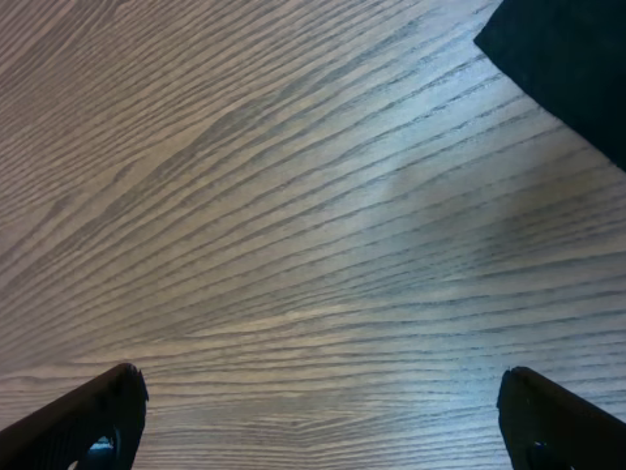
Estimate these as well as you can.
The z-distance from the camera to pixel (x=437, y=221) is 207 millimeters.
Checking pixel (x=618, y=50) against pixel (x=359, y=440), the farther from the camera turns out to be pixel (x=359, y=440).
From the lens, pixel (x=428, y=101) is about 194 millimeters away.
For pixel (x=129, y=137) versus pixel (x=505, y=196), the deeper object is pixel (x=129, y=137).
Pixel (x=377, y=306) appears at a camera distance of 231 millimeters.
